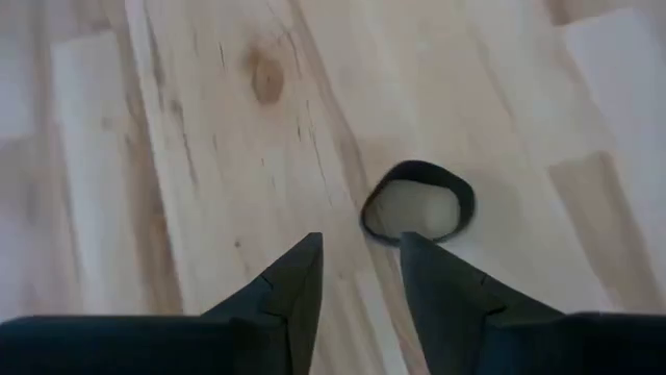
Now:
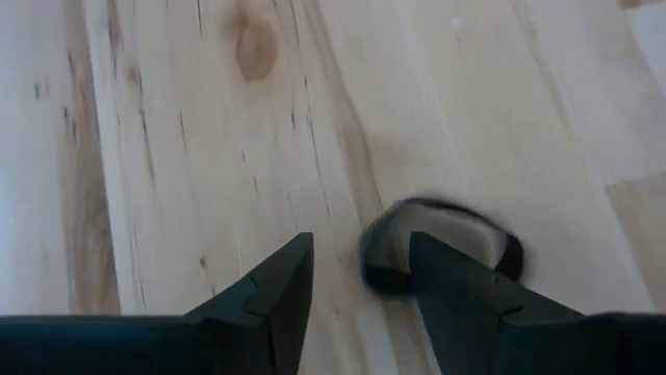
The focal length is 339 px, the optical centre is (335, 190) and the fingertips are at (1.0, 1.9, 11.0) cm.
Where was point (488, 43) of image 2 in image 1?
[448, 60]
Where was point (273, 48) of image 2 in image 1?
[280, 78]
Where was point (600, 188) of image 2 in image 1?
[540, 167]
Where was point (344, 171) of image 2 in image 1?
[341, 171]
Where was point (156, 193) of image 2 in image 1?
[199, 195]
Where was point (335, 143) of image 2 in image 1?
[333, 149]
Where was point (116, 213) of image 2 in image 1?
[170, 211]
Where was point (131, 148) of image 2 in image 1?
[178, 162]
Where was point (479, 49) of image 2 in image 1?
[441, 65]
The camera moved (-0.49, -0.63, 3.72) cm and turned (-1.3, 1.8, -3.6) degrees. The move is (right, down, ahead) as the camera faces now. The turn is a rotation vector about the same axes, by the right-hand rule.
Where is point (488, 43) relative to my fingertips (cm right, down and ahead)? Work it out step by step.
Same point in image 1: (448, 60)
Lens distortion: small
Without the rotation = (448, 60) rotated by (1.3, -1.8, 3.6) degrees = (445, 60)
Disparity in x = 445 − 488 = -43 px
Pixels from centre = 445 − 335 = 110 px
Depth = (focal length × move right − pixels from centre × move ahead) / disparity = (339 × (-0.49) − 110 × 3.72) / (-43) = (-166.11 − 409.2) / (-43) = -575.31 / (-43) = 13.4 cm
Right of the camera = (x − centre x) × depth / focal length = (488 − 335) × 13.4 / 339 = 6.0 cm
Down from the camera = (y − centre y) × depth / focal length = (43 − 190) × 13.4 / 339 = -5.8 cm
From the fingertips = (right, down, depth) − fingertips = (6.0, -5.8, 13.4) − (1.0, 1.9, 11.0) = (5.0, -7.7, 2.4) cm
Would the fingertips close on that exact spot? no
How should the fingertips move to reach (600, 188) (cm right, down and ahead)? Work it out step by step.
Same point in image 1: (540, 167)
Lens distortion: small
Without the rotation = (540, 167) rotated by (1.3, -1.8, 3.6) degrees = (527, 172)
Disparity in x = 527 − 600 = -73 px
Pixels from centre = 527 − 335 = 192 px
Depth = (focal length × move right − pixels from centre × move ahead) / disparity = (339 × (-0.49) − 192 × 3.72) / (-73) = (-166.11 − 714.24) / (-73) = -880.35 / (-73) = 12.1 cm
Right of the camera = (x − centre x) × depth / focal length = (600 − 335) × 12.1 / 339 = 9.5 cm
Down from the camera = (y − centre y) × depth / focal length = (188 − 190) × 12.1 / 339 = -0.1 cm
From the fingertips = (right, down, depth) − fingertips = (9.5, -0.1, 12.1) − (1.0, 1.9, 11.0) = (8.5, -2.0, 1.1) cm
Would the fingertips close on that exact spot? no
